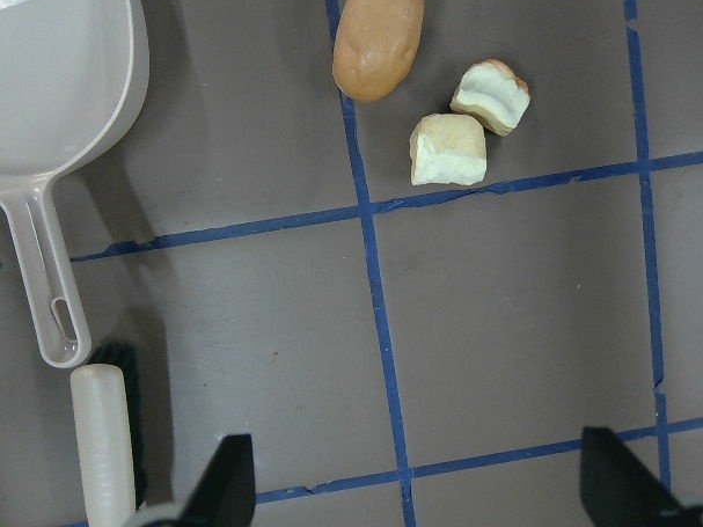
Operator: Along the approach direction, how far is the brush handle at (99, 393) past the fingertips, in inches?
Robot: 9.1 in
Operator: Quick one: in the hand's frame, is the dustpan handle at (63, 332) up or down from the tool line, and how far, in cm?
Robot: 2.2 cm down
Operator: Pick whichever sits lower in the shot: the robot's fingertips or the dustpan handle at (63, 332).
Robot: the robot's fingertips
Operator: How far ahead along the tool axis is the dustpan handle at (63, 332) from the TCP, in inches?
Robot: 8.0 in
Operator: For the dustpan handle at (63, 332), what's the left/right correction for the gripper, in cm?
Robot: 22.4 cm to the left
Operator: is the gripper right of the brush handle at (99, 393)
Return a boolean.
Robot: true
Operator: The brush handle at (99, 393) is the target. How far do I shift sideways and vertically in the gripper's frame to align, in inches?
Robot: 8.5 in to the left / 3.0 in down
